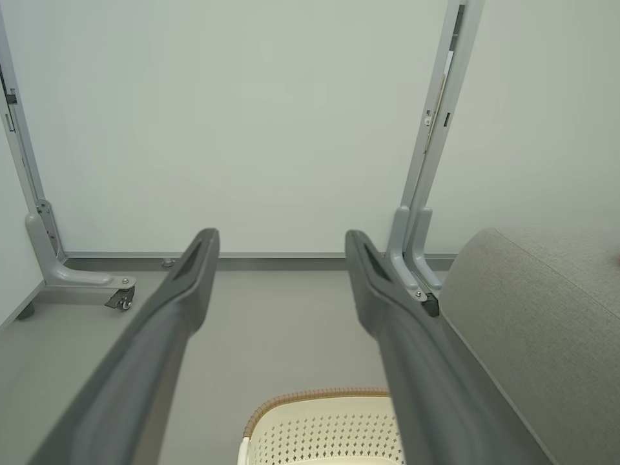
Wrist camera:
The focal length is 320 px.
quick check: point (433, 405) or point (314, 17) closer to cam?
Point (433, 405).
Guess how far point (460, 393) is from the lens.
About 2.3 inches.
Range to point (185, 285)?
About 3.2 inches.
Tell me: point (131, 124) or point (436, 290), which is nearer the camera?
Point (131, 124).
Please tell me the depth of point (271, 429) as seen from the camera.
About 18.0 inches.
